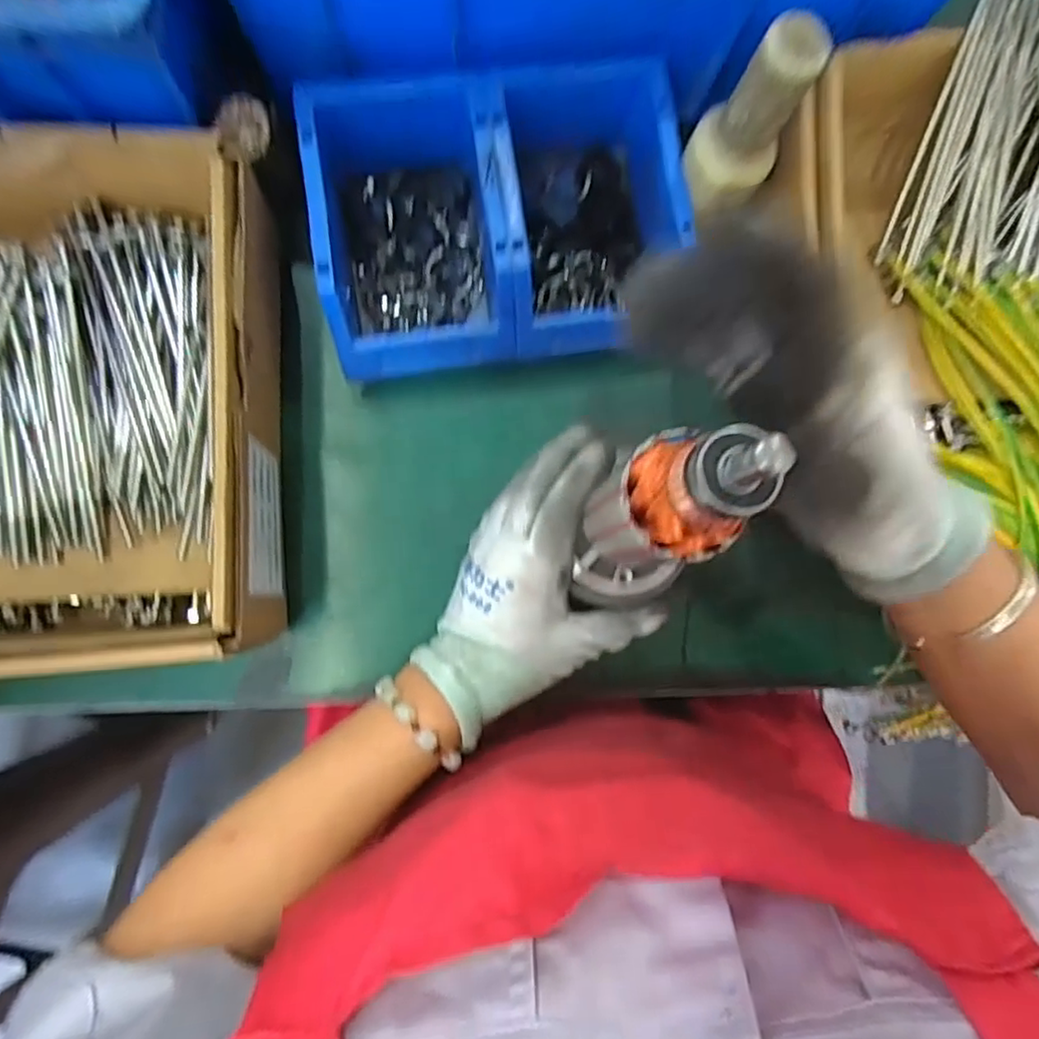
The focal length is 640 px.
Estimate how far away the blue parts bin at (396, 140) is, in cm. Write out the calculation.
Endpoints: (384, 81), (421, 376)
Physical size ≈ 18.0 cm
Apparent size = sqrt((421 - 384)^2 + (376 - 81)^2) = 297 px
Distance from the camera = focal length * physical size / apparent size = 640 * 18.0 / 297 = 38.8 cm
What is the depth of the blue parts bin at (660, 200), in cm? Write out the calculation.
Endpoints: (578, 63), (612, 349)
Physical size ≈ 17.9 cm
Apparent size = sqrt((612 - 578)^2 + (349 - 63)^2) = 288 px
Distance from the camera = focal length * physical size / apparent size = 640 * 17.9 / 288 = 39.8 cm
